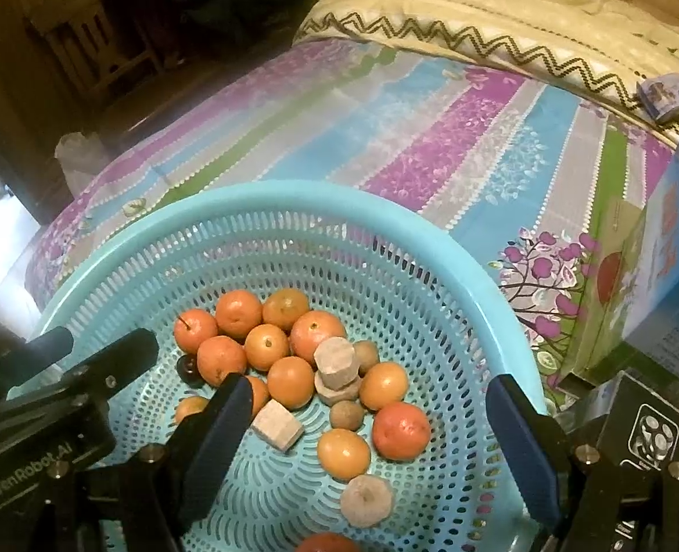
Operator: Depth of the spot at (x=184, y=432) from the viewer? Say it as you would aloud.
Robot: Seventy-eight millimetres.
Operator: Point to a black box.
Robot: (x=642, y=433)
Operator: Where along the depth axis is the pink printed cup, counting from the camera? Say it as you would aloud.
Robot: Not in view.
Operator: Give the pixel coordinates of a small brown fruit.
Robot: (x=347, y=417)
